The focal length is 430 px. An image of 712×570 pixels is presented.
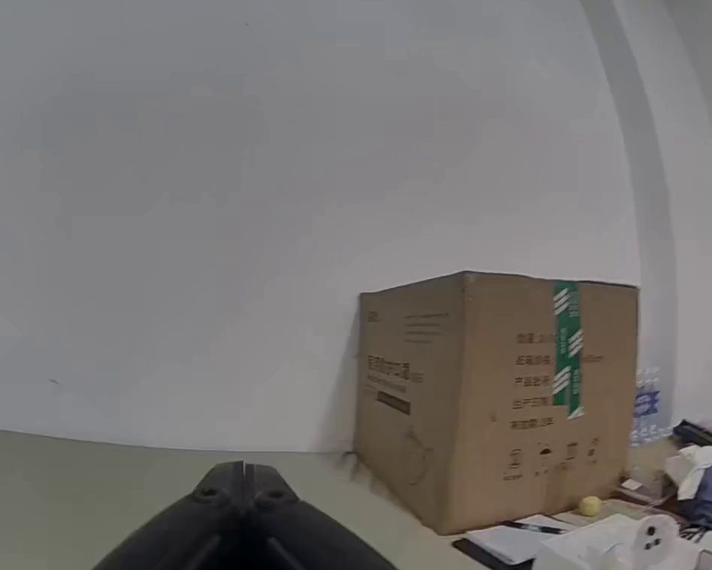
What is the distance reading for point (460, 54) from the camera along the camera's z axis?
5.299 ft

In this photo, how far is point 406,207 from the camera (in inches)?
57.04

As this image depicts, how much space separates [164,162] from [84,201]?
0.931ft

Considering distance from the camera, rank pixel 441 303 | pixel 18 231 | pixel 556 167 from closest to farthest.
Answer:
pixel 441 303
pixel 18 231
pixel 556 167

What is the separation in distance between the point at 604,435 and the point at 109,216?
1461mm

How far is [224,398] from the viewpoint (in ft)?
3.940

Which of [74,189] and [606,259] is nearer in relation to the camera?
[74,189]

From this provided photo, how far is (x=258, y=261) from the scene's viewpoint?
1.273m

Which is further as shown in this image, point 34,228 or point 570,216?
point 570,216

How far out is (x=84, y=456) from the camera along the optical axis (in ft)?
2.958

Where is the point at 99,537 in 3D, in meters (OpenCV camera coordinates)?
(-0.391, 0.422, 0.528)

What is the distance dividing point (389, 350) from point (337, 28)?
119.0cm

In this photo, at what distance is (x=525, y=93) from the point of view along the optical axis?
5.590 ft

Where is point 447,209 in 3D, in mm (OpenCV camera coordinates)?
(328, -259, 1500)

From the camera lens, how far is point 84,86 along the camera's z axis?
113.8 cm

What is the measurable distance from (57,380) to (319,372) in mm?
812

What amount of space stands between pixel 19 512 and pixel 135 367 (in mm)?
628

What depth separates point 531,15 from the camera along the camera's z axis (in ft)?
5.934

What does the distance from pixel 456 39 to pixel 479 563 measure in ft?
5.883

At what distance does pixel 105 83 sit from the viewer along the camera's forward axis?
1.162 metres

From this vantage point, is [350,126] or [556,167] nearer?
[350,126]

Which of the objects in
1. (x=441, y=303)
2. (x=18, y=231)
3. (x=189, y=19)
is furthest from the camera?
(x=189, y=19)

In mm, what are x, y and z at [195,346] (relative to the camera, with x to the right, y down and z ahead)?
(-467, 183, 1188)
